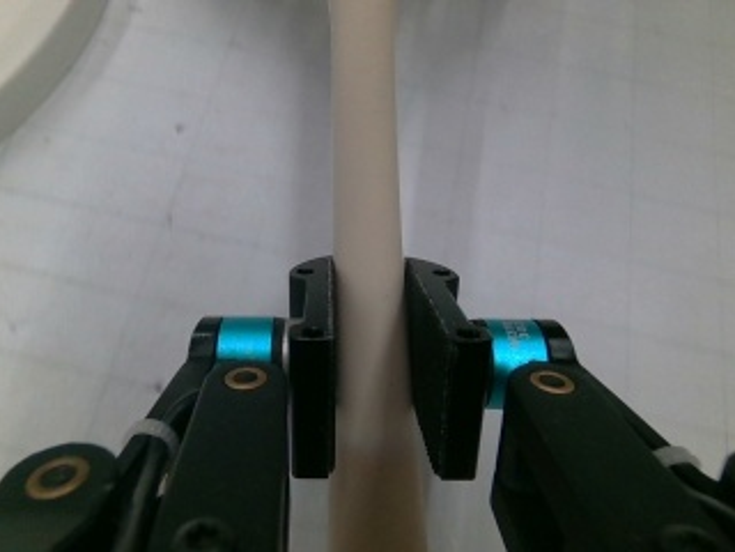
[request] Please compute the straight-line distance between the spot at (53, 261) and the beige handle at (364, 231). (Unit: cm) Roughly is fine. Tell me briefly.
[reply] The distance separating the spot at (53, 261) and the beige handle at (364, 231) is roughly 8cm.
[request] Please compute the straight-line distance between the spot at (17, 399) and the spot at (145, 127). (Unit: cm) Roughly is fine. Tell me briefly.
[reply] The distance separating the spot at (17, 399) and the spot at (145, 127) is roughly 8cm.
[request] Please compute the straight-line distance between the spot at (437, 376) and the spot at (210, 49). (Unit: cm) Roughly is fine. Tell me briefly.
[reply] The distance separating the spot at (437, 376) and the spot at (210, 49) is roughly 12cm.
